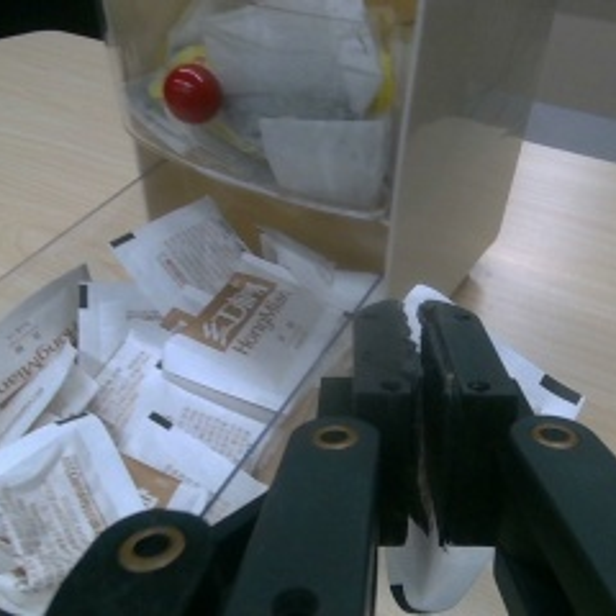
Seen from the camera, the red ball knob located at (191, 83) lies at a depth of 0.16 m.
